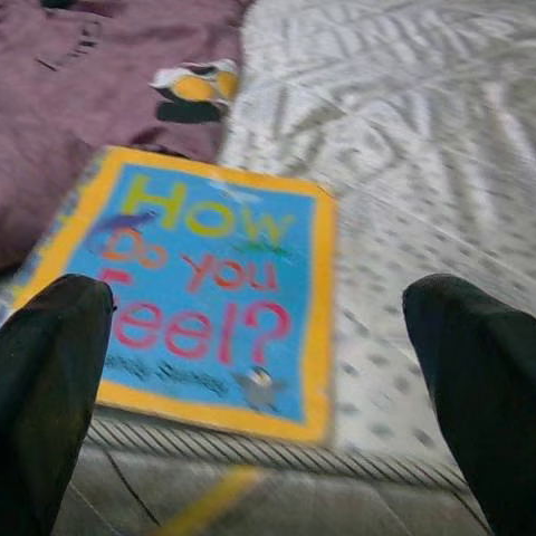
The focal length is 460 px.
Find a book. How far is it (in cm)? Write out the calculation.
Position in the image: (211, 254)
Opposite edges: (27, 262), (330, 317)
Apparent size = √((330 − 27)² + (317 − 262)²) = 308 px
Real size ≈ 17.0 cm
Distance = focal length × real size ÷ apparent size = 460 × 17.0 ÷ 308 = 25.4 cm
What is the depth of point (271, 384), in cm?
21.5
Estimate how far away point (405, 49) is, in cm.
54.9
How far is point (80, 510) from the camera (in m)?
0.20
